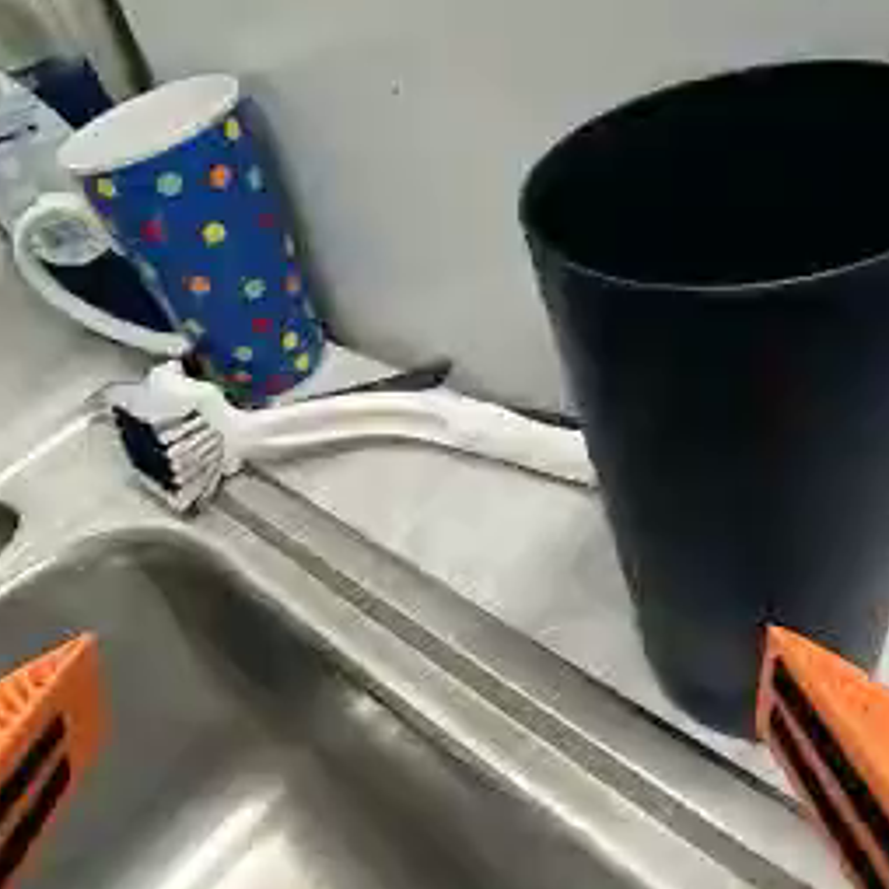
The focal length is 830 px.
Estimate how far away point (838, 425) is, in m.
0.153
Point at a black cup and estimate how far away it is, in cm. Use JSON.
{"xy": [761, 239], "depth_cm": 20.3}
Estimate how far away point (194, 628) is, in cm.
40.9
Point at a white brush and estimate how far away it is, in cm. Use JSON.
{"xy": [187, 439], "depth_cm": 37.1}
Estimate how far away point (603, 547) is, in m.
0.315
